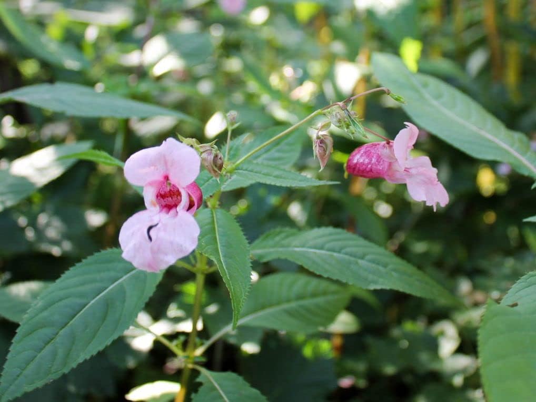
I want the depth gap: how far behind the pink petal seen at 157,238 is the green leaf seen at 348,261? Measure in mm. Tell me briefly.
59 millimeters, approximately.

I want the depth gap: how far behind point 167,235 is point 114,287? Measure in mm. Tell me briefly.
46 millimeters, approximately.

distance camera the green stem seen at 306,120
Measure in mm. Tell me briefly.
Depth: 300 millimeters.

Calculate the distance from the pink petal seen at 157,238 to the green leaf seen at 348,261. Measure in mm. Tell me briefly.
Just about 96 millimeters.

